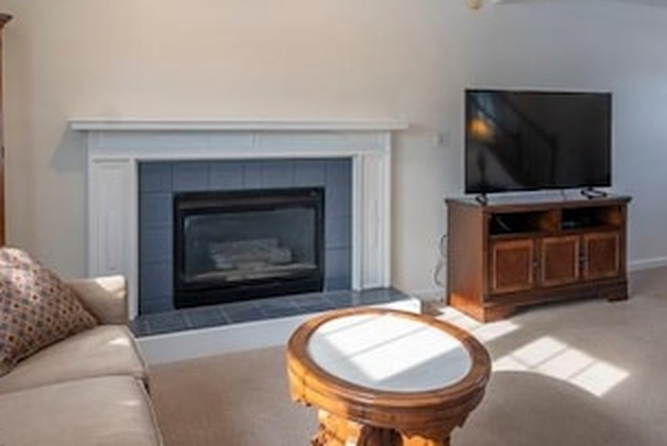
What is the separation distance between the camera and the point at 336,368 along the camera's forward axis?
230cm

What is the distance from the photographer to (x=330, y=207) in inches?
180

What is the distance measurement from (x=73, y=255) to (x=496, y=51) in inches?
123

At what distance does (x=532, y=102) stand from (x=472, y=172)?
0.68 m

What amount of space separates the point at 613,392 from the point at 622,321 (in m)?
1.16

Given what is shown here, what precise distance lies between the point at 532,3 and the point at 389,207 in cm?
196

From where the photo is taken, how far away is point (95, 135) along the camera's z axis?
4004 mm

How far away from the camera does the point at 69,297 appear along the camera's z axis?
9.02ft

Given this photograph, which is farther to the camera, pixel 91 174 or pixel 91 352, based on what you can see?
pixel 91 174

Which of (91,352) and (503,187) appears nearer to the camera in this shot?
(91,352)

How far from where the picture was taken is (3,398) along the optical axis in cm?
219

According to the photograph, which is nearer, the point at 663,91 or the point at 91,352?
the point at 91,352

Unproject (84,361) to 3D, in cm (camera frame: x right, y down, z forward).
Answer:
(-80, 44, 244)

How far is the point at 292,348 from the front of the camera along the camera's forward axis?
2476mm

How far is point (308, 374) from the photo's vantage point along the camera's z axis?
7.41 ft

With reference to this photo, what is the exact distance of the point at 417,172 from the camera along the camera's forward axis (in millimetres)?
4751

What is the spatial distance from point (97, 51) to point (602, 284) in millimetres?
3606

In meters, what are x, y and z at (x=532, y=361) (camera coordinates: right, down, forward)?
(1.08, 0.74, 3.58)

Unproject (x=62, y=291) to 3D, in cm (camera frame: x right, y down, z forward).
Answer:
(-98, 23, 274)

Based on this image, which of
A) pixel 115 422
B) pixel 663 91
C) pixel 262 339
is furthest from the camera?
pixel 663 91

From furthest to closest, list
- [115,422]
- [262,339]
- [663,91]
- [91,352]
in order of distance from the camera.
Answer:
[663,91]
[262,339]
[91,352]
[115,422]

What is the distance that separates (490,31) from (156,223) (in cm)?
267

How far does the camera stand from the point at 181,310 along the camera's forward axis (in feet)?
14.1
